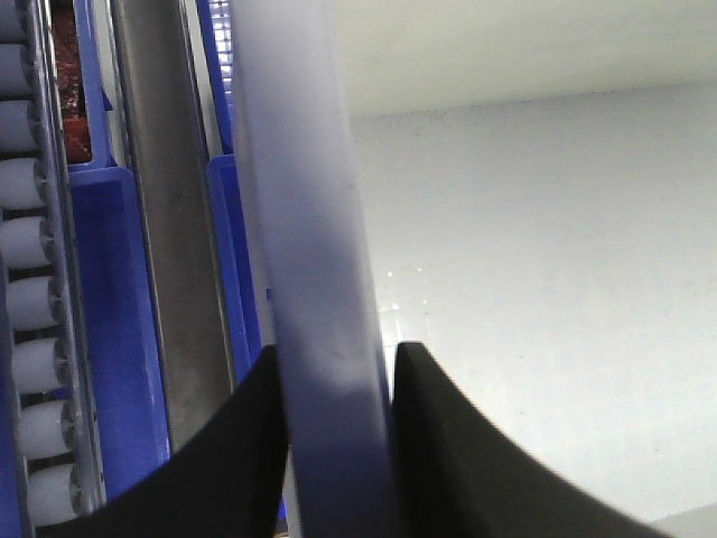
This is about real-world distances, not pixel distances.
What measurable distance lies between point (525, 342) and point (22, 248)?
0.936 ft

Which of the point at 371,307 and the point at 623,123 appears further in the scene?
the point at 623,123

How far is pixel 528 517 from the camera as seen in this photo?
0.062 metres

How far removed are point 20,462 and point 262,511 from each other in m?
0.284

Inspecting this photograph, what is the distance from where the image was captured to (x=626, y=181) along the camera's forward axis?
329mm

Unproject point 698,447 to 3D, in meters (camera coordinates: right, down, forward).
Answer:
(0.200, 0.114, 0.316)

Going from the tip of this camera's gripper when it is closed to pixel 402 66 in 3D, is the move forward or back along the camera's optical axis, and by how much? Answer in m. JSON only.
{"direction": "forward", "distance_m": 0.127}

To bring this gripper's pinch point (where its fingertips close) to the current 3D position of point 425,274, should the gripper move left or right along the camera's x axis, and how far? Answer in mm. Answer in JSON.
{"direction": "right", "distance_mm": 43}

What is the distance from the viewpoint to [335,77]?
0.092m

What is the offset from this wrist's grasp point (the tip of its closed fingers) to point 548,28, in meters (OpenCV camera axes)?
(0.084, -0.121, 0.111)

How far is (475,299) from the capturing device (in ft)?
1.004

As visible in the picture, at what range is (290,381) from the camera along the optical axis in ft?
0.294

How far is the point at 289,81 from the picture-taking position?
9.0 cm

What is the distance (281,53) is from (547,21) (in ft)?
0.569

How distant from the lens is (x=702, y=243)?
13.08 inches

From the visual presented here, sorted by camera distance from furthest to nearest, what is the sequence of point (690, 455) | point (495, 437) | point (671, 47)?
point (690, 455), point (671, 47), point (495, 437)

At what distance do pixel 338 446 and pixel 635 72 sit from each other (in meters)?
0.299

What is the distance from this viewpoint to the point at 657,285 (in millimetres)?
325

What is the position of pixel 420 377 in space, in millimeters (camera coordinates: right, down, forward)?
(13, 24, 100)

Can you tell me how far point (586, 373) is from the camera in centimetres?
31.2

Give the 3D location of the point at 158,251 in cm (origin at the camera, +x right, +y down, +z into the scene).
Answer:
(-10.0, 0.3, 29.6)

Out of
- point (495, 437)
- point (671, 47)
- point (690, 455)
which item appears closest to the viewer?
point (495, 437)

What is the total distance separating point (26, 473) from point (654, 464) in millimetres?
343

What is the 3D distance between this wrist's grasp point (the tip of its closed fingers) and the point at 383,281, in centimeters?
18.0

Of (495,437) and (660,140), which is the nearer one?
(495,437)

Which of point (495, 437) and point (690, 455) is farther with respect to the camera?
point (690, 455)
